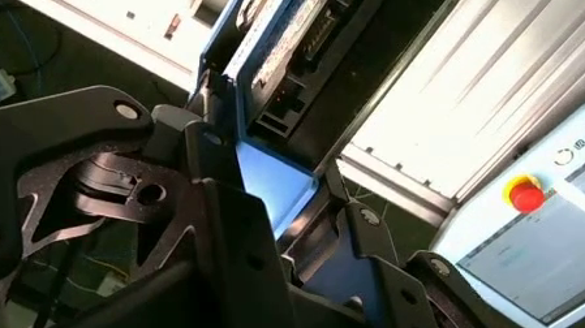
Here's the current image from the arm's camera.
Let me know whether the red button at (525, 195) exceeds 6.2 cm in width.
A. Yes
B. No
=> B
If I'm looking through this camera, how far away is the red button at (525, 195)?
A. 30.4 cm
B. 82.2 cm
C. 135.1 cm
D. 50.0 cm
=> D
